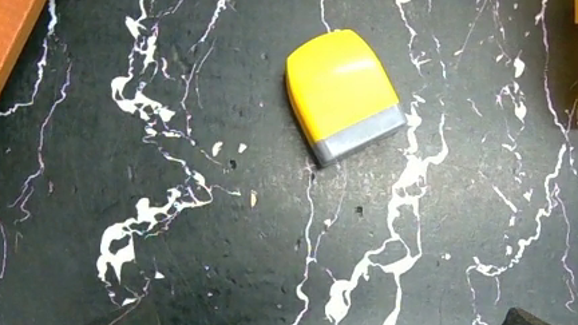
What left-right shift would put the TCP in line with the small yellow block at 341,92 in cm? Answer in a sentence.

I'd say 0.6 cm to the right.

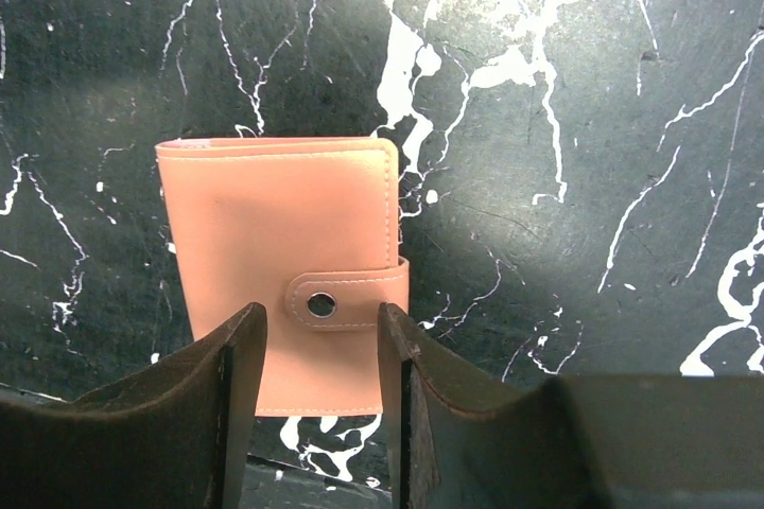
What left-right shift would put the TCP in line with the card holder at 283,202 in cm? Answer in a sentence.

I'd say 1.0 cm to the left.

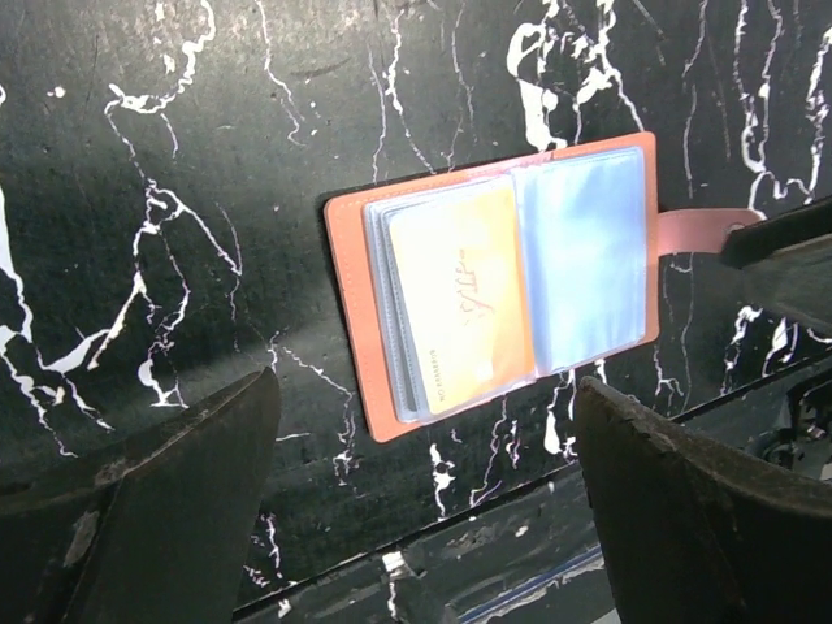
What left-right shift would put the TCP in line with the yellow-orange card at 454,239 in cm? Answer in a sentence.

I'd say 1.2 cm to the right.

